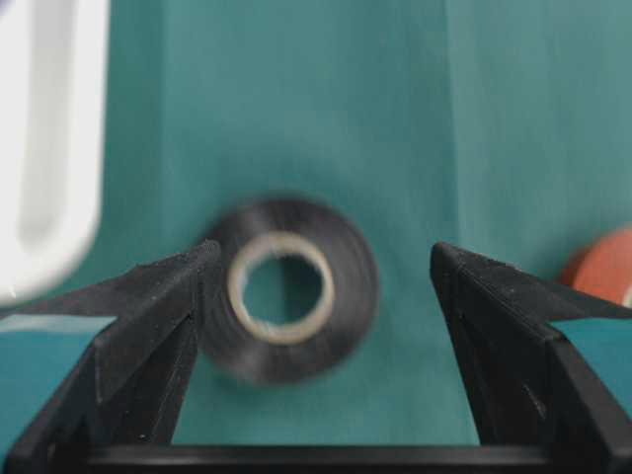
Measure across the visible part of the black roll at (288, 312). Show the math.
Real size ~ 6.4 cm
Opposite edges: (281, 381), (300, 198)
Size in pixels = sqrt((300 - 281)**2 + (381 - 198)**2) = 184 px
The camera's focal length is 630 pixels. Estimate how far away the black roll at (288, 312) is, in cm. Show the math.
Depth = focal length * real size / size in pixels = 630 * 6.4 / 184 = 21.9 cm
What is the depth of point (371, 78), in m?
0.255
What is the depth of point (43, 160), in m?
0.240
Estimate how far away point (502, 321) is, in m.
0.108
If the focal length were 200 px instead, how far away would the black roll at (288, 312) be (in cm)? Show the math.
Depth = focal length * real size / size in pixels = 200 * 6.4 / 184 = 7.0 cm
